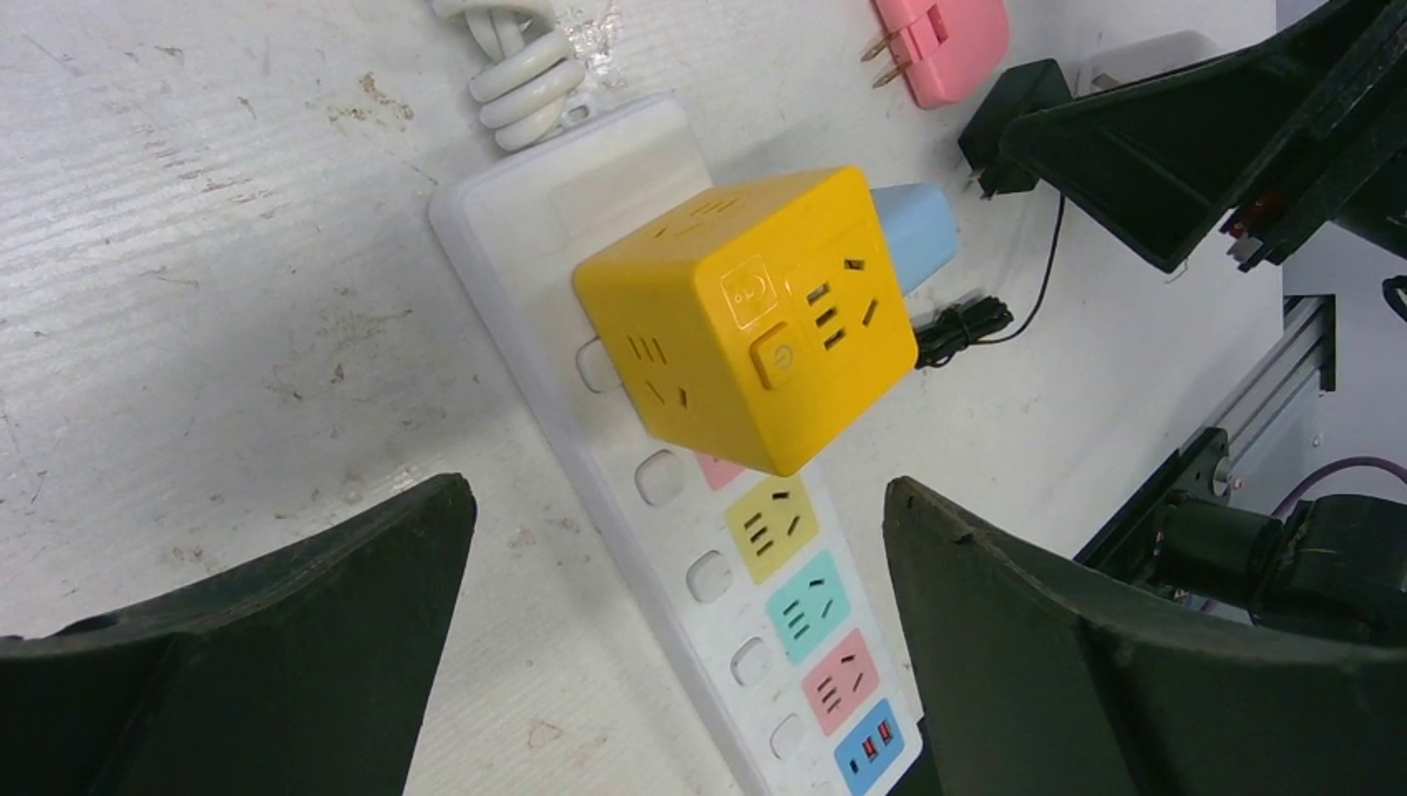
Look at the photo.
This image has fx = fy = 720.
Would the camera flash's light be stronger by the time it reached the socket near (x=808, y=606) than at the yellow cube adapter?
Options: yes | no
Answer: no
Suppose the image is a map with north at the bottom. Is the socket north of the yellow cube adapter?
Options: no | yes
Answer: yes
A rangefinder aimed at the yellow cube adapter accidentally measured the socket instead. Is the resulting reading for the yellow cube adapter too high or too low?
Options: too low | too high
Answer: too high
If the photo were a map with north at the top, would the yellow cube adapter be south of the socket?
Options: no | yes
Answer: no
